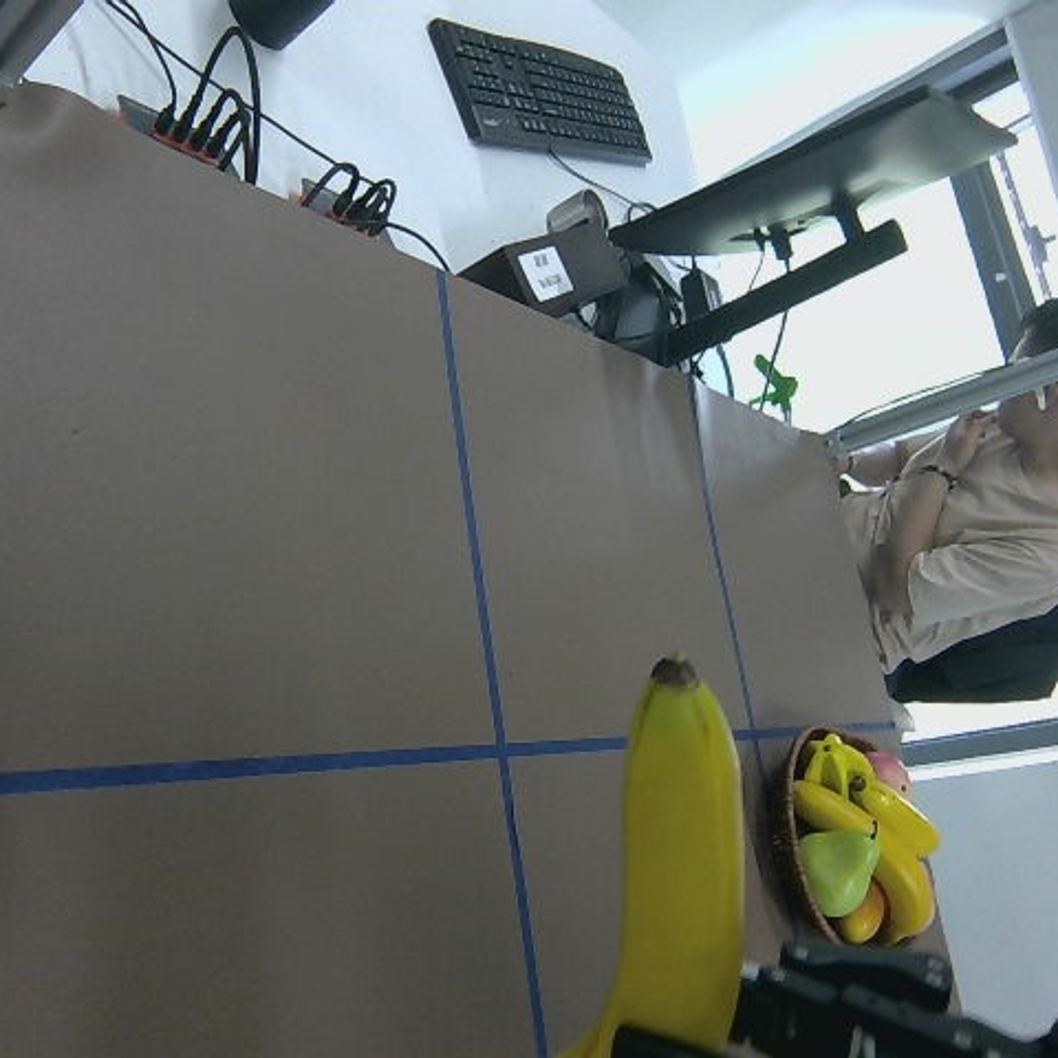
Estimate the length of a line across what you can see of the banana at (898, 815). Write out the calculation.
Actual span: about 10.2 cm
Edges: (859, 783), (935, 847)
Span in pixels = sqrt((935 - 859)^2 + (847 - 783)^2) = 99 px
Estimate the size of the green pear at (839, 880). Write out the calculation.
Actual span: about 7.6 cm
Edges: (839, 832), (839, 915)
Span in pixels = 915 - 832 = 83 px
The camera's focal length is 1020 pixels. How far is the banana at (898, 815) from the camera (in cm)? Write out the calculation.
Depth = focal length * actual span / span in pixels = 1020 * 10.2 / 99 = 105.1 cm
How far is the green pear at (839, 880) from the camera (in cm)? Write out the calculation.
Depth = focal length * actual span / span in pixels = 1020 * 7.6 / 83 = 93.4 cm
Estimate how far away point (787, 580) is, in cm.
121.0
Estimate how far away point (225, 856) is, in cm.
55.4
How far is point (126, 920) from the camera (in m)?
0.50
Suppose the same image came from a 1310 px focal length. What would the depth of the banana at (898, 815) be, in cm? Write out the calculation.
Depth = focal length * actual span / span in pixels = 1310 * 10.2 / 99 = 135.0 cm
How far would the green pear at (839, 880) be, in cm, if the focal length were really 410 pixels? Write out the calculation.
Depth = focal length * actual span / span in pixels = 410 * 7.6 / 83 = 37.5 cm
